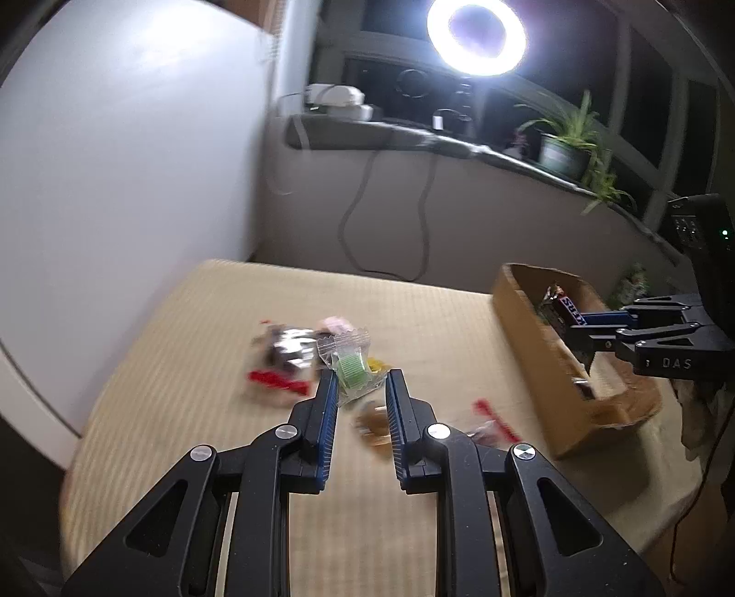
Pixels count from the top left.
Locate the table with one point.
<183, 345>
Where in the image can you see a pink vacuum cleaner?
Pink vacuum cleaner not visible
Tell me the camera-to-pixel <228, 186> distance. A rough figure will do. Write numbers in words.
Four hundred forty millimetres
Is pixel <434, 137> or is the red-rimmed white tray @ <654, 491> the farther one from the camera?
No red-rimmed white tray visible
